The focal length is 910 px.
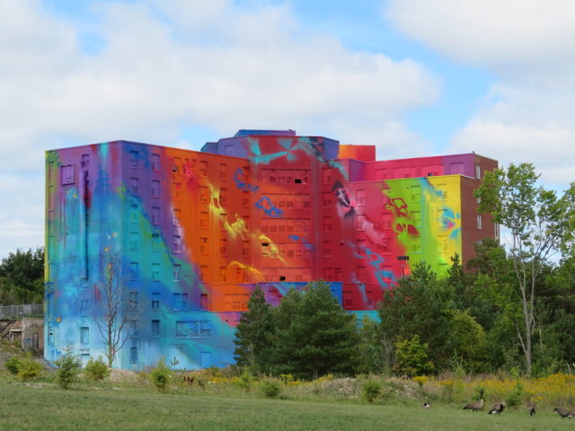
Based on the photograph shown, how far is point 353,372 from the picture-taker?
57.2 m

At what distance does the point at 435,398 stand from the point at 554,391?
4986 millimetres

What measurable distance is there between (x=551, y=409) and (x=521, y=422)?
6.73 m

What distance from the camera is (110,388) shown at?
118ft

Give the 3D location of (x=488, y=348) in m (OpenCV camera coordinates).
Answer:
(13.55, 9.00, 61.16)

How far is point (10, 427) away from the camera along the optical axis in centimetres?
2188

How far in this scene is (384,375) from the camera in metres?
42.6

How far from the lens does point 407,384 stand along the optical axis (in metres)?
36.8

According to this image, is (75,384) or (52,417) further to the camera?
(75,384)

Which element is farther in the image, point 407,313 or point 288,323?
point 288,323

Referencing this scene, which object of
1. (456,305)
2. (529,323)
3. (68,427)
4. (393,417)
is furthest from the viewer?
(456,305)

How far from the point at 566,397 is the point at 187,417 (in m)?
17.7

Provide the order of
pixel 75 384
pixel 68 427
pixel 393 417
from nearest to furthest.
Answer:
1. pixel 68 427
2. pixel 393 417
3. pixel 75 384

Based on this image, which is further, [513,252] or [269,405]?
[513,252]

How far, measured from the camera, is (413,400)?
114 feet

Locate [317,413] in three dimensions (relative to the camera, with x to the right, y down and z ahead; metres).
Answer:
(0.91, 5.96, 27.28)

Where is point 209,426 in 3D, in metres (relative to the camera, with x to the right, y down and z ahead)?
(-1.99, 5.42, 23.23)

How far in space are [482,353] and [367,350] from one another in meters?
7.76

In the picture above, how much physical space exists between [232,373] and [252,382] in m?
37.4

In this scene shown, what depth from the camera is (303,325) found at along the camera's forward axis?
58.3 m

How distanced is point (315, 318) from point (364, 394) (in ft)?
79.3

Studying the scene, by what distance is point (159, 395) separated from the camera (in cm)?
3266

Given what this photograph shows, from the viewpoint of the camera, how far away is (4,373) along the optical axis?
4534 centimetres
